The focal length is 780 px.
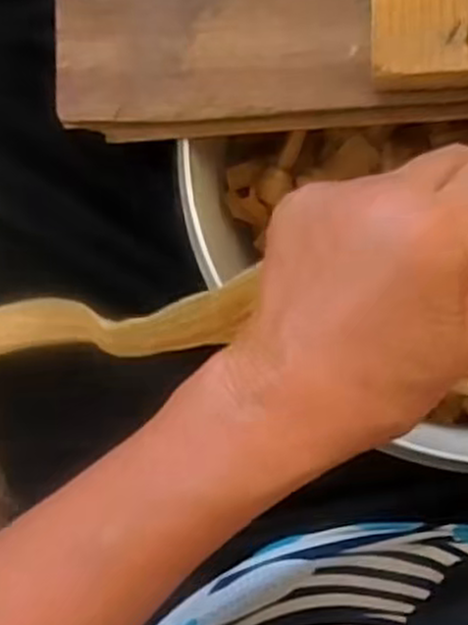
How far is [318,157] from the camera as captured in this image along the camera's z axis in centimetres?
42.8

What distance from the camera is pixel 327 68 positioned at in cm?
33.8

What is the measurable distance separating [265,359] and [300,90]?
0.477ft

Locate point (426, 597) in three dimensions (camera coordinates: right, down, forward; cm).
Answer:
(7.1, 10.5, 28.2)

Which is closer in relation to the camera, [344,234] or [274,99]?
[344,234]

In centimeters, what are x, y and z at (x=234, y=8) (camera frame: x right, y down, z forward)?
(0.0, -13.4, 34.7)

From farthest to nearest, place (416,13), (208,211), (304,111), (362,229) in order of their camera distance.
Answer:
(208,211)
(304,111)
(416,13)
(362,229)

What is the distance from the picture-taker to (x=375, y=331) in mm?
231

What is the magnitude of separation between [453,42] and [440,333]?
143mm

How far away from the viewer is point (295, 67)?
1.116ft

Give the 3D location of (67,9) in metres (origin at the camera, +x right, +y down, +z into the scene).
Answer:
(-0.075, -0.137, 0.361)

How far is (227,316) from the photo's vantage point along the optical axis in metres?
0.304

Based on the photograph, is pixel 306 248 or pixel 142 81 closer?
pixel 306 248

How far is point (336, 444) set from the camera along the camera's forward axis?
242mm

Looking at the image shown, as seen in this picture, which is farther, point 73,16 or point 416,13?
point 73,16

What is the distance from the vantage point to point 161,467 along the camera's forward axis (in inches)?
9.82

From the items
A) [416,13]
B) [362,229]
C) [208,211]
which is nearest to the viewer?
[362,229]

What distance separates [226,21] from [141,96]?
0.050m

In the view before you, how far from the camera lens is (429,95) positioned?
0.332m

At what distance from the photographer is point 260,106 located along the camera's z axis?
13.62 inches

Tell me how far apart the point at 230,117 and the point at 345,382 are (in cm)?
16.3

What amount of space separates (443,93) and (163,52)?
4.92 inches
